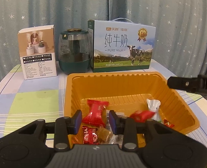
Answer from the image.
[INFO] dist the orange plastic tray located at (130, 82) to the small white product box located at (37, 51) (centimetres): 32.1
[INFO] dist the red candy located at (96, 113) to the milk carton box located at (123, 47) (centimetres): 30.1
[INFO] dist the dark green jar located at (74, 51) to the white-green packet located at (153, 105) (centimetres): 30.5
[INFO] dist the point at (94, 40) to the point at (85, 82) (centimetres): 18.0
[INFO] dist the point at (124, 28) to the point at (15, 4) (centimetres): 56.0
